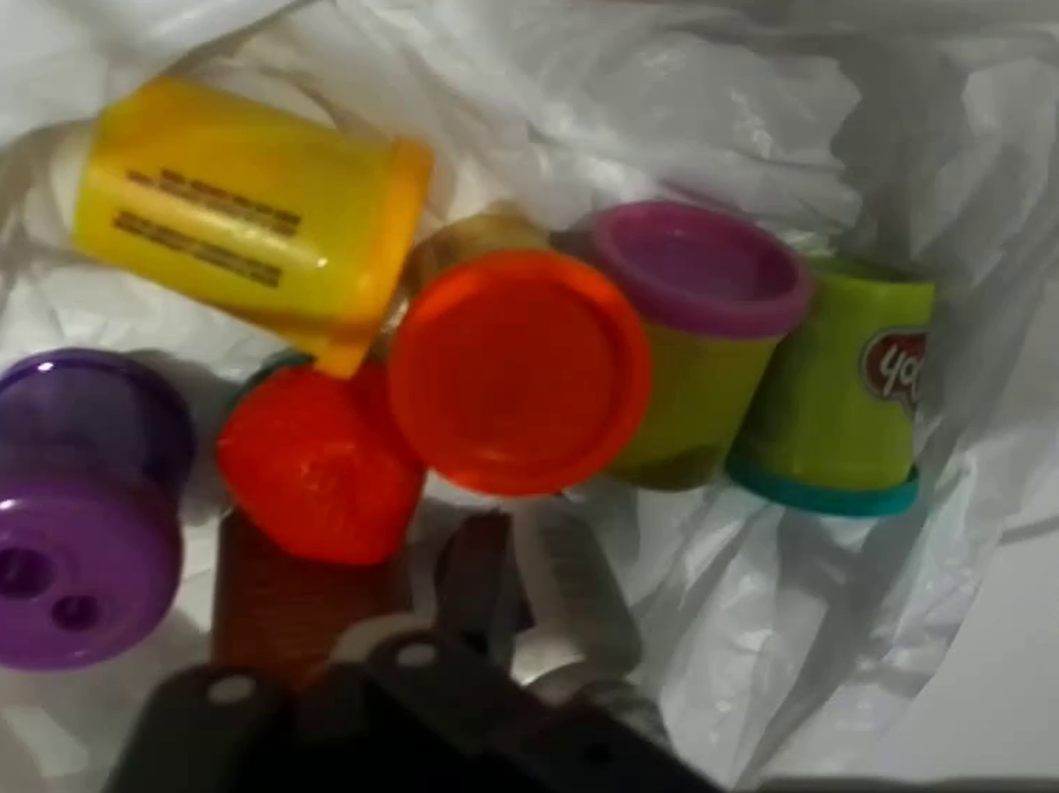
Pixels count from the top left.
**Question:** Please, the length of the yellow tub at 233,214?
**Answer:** roughly 5.6 cm

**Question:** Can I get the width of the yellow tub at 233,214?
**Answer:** roughly 3.8 cm

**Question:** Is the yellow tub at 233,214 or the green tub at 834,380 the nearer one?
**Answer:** the yellow tub

